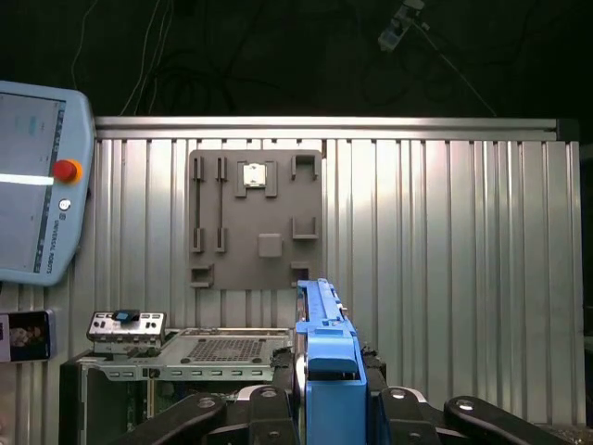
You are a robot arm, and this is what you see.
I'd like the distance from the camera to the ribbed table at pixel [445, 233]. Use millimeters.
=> About 583 mm.
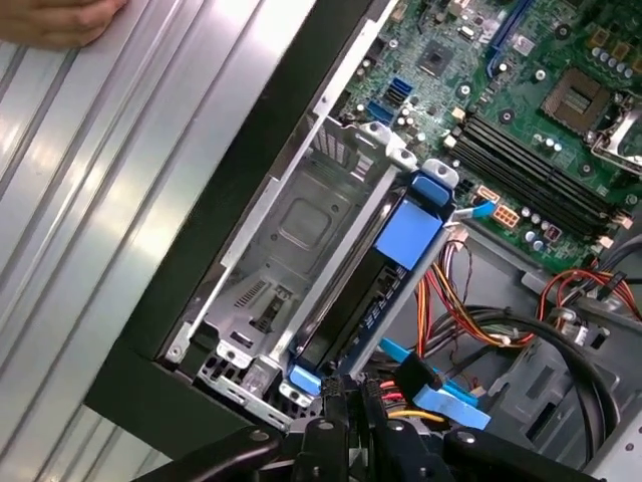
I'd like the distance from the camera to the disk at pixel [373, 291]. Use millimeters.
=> About 191 mm.
